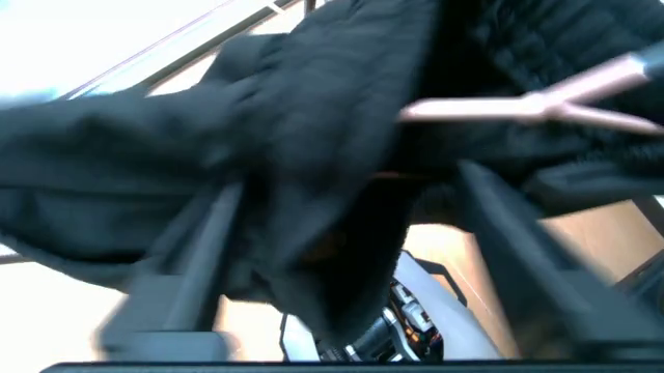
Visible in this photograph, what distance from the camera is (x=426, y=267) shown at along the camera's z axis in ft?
3.493

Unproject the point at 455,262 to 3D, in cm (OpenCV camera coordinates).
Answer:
(47.4, 28.2, 126.2)

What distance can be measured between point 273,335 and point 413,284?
1.698ft

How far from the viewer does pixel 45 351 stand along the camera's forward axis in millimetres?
1058

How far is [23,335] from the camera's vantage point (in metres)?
1.061

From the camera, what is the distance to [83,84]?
117.4cm

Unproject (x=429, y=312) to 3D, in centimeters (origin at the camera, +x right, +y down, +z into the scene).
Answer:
(29.1, 36.6, 98.4)

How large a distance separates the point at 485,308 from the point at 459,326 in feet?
0.982

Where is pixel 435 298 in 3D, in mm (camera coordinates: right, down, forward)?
(316, 333, 1005)

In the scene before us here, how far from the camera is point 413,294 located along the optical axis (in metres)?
1.000

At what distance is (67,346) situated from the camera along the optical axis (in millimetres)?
1067

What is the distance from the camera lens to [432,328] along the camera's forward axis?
98.2cm

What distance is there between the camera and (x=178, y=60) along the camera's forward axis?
123.3cm

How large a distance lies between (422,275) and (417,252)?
233 mm

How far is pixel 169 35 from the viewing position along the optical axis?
123.3 centimetres

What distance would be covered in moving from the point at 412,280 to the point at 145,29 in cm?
121.1

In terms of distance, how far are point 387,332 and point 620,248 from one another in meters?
1.096
